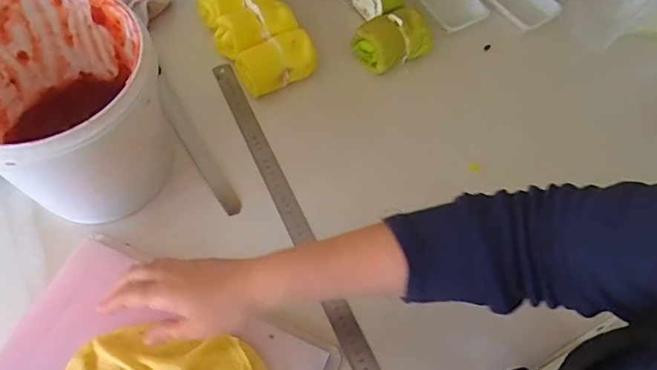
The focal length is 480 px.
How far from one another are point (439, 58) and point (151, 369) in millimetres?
573

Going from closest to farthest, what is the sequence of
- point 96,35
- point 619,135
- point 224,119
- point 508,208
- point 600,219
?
point 600,219 < point 508,208 < point 96,35 < point 224,119 < point 619,135

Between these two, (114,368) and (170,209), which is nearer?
(114,368)

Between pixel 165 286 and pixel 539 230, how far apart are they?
299 mm

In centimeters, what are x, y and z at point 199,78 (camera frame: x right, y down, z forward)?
(-18.5, -15.1, 68.6)

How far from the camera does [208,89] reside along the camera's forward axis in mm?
677

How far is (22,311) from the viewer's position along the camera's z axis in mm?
508

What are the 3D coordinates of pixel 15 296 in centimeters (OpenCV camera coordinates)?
(-34.9, 12.4, 52.1)

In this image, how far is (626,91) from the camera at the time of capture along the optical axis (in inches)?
29.71

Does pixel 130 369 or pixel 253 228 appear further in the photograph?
pixel 253 228

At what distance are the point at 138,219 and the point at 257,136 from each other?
185mm

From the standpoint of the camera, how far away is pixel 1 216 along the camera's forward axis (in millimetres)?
557

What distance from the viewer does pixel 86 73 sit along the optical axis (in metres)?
0.591

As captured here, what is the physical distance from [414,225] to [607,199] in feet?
0.446

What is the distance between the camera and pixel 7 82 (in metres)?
0.539

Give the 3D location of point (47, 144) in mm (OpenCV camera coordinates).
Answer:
(-239, -34, 402)

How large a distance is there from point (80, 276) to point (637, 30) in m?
0.842

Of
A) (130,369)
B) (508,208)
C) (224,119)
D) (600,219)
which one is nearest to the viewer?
(600,219)

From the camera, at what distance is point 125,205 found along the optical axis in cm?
56.2

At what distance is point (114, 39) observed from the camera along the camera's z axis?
0.543 m

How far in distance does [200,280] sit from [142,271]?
6.2 centimetres

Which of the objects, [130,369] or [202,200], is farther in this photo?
[202,200]

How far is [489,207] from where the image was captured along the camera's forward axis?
0.389 m
